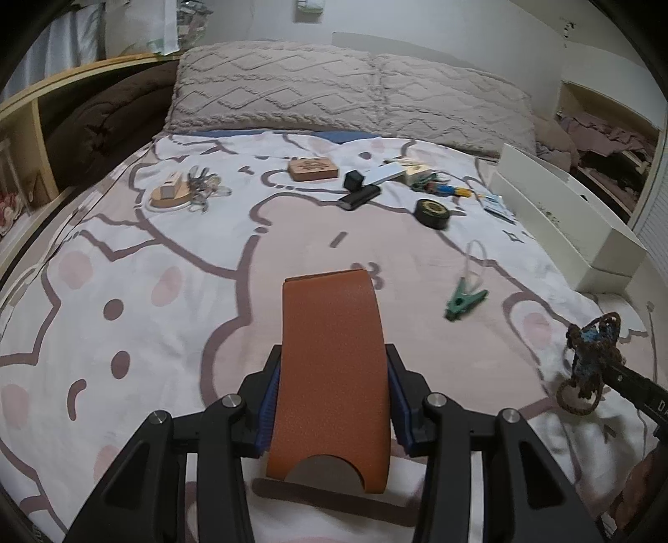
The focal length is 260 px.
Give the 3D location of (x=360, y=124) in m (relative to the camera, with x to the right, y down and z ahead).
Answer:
(0.082, -0.463, 0.623)

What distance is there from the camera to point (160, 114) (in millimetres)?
502

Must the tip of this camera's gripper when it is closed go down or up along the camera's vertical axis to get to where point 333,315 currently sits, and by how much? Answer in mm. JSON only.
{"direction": "up", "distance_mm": 23}

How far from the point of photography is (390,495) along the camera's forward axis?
0.338 ft

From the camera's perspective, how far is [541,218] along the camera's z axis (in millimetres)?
309

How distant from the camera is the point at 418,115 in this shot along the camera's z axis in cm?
64.2

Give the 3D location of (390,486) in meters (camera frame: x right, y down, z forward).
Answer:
(0.032, 0.109, 0.107)

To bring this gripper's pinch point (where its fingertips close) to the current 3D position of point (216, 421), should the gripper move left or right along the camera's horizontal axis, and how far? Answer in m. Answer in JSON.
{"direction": "left", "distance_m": 0.034}

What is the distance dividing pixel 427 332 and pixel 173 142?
0.589m

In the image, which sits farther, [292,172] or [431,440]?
[292,172]

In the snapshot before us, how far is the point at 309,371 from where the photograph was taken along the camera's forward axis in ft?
0.312

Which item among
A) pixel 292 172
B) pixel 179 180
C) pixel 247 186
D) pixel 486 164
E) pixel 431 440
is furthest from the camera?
pixel 486 164

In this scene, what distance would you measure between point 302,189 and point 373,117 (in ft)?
1.630

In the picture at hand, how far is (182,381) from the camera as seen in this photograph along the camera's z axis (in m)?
0.140

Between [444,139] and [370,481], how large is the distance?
0.857 meters

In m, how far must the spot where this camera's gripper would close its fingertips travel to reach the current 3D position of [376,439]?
0.056

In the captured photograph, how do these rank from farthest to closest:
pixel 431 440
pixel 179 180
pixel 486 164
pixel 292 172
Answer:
pixel 486 164 > pixel 292 172 > pixel 179 180 > pixel 431 440

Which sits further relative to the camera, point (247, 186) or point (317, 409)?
point (247, 186)

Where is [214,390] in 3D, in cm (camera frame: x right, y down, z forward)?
(-7.3, 6.5, 14.0)

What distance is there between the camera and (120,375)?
0.421 ft

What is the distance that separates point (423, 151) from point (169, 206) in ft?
1.573

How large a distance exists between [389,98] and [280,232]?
2.353ft

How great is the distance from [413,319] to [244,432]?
0.160 meters

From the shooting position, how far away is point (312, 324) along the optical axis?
0.108 meters

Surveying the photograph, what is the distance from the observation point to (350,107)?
60.8 cm

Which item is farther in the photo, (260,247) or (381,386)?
(260,247)

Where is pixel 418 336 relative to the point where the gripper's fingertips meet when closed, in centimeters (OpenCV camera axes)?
(6.6, 0.2, 5.4)
